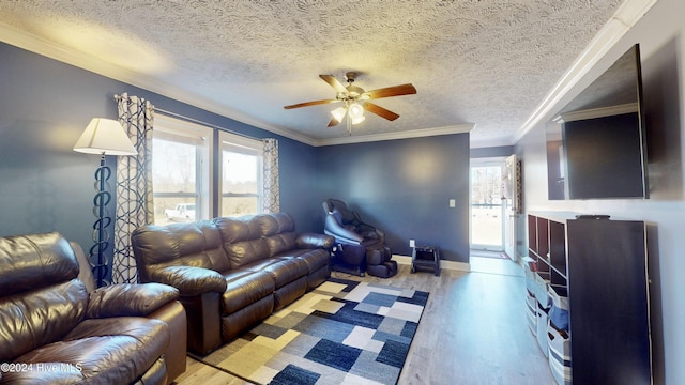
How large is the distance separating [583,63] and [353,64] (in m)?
1.90

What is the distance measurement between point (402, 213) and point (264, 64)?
3.41 meters

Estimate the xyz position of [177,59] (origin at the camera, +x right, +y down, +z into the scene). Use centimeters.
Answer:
(-140, -112, 217)

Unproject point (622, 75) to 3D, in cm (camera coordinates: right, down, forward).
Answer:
(159, -67, 146)

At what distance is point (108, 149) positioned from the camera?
192 centimetres

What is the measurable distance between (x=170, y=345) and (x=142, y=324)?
303 millimetres

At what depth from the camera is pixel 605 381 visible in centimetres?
153

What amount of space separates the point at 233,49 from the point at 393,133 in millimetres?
3235

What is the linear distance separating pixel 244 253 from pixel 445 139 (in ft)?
11.9

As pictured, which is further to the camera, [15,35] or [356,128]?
[356,128]

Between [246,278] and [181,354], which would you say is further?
[246,278]

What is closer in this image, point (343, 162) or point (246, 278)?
point (246, 278)

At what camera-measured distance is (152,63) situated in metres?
2.25

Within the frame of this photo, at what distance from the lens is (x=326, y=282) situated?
11.9ft

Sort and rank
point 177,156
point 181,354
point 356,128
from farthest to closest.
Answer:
point 356,128 → point 177,156 → point 181,354

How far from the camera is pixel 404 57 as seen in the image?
6.97 ft

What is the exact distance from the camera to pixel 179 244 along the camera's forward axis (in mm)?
2438

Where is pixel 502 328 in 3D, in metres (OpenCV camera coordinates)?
(1.49, 1.27, 2.40)

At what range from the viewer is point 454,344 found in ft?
7.02

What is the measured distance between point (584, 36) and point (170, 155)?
3923mm

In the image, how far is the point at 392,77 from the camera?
98.0 inches

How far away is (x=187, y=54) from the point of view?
209 cm

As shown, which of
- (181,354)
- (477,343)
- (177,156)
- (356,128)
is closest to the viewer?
(181,354)
